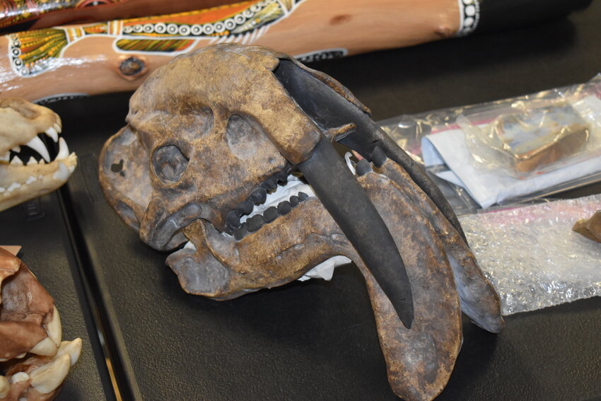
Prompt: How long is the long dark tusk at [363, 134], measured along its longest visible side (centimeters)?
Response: 23.4 centimetres.

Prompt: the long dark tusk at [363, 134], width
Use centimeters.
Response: 3.5 centimetres.

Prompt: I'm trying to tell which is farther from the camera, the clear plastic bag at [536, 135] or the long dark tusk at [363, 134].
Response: The clear plastic bag.

